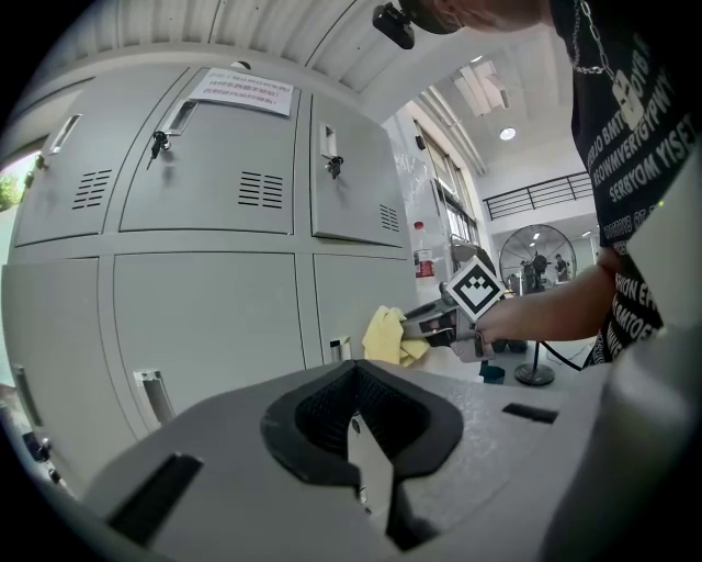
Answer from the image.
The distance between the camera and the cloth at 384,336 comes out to 10.7 inches.
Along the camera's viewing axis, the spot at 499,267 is 158.5 inches out.
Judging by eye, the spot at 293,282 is 9.6 inches from the camera.
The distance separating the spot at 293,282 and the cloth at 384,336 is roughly 6.8 inches.
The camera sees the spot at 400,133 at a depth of 59.5 inches.
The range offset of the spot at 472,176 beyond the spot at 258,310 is 153.8 inches.
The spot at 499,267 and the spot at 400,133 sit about 189.7 inches from each other.
